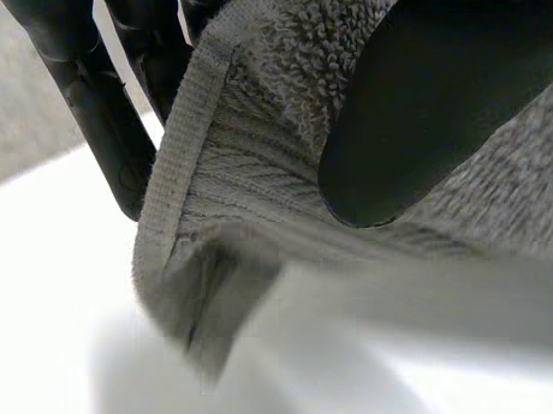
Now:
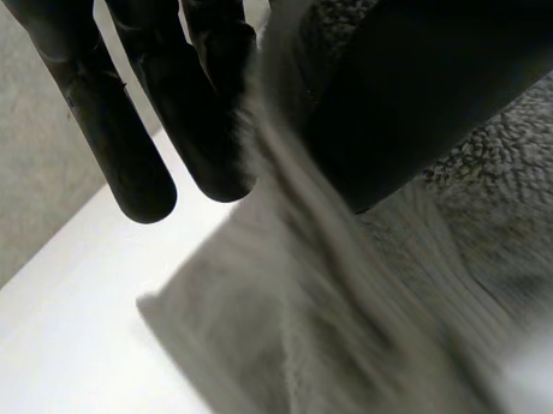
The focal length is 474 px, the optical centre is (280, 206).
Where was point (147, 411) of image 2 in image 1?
out of view
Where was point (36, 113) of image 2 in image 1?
out of view
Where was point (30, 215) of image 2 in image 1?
out of view
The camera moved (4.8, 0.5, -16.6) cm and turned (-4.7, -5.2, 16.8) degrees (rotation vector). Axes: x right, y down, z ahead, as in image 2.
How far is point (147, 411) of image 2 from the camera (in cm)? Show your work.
Same point in image 1: out of view, so can't triangulate
Estimated depth ~ 30.3 cm
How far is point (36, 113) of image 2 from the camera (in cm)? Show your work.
Same point in image 1: out of view, so can't triangulate
Estimated depth ~ 61.2 cm
